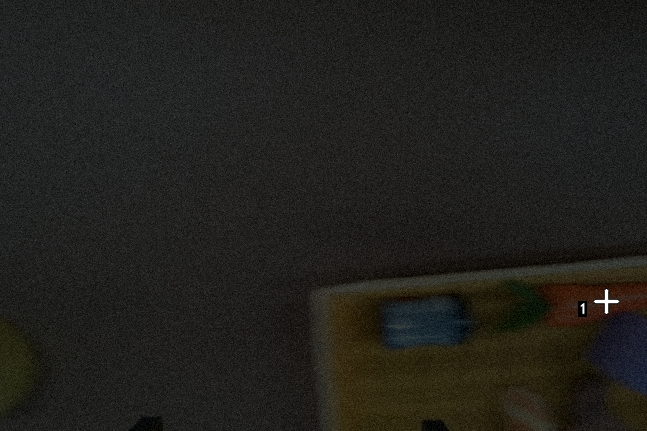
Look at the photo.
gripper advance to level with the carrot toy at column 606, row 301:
24.3 cm
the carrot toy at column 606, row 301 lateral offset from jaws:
27.7 cm to the right
